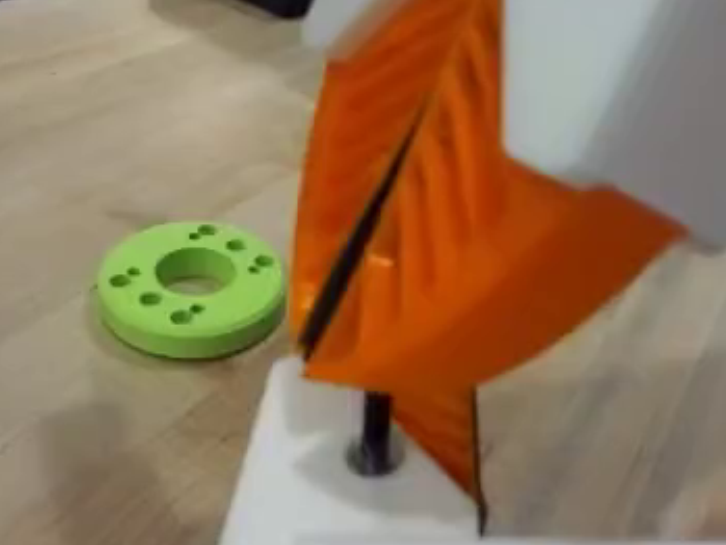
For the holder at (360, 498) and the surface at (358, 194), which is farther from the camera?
The surface at (358, 194) is the farther one.
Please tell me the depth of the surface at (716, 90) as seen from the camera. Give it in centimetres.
Around 9 centimetres.
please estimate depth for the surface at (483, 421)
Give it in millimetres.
Approximately 367 millimetres.
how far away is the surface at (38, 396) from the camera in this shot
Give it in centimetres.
Its depth is about 35 centimetres.
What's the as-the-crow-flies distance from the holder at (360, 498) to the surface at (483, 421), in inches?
Somewhere around 10 inches.
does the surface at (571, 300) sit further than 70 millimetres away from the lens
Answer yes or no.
yes
